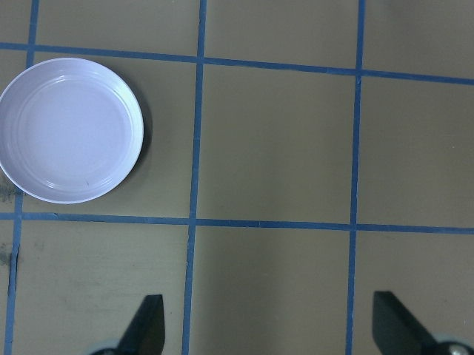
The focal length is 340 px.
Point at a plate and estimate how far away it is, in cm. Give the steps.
Location: (71, 121)
Edge pixels: (71, 58), (71, 203)
Apparent size = 203 - 58 = 145 px
Physical size ≈ 19.7 cm
Depth = focal length · physical size / apparent size = 340 · 19.7 / 145 = 46.2 cm
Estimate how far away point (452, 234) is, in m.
0.525
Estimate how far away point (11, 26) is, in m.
0.482
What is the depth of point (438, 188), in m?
0.527
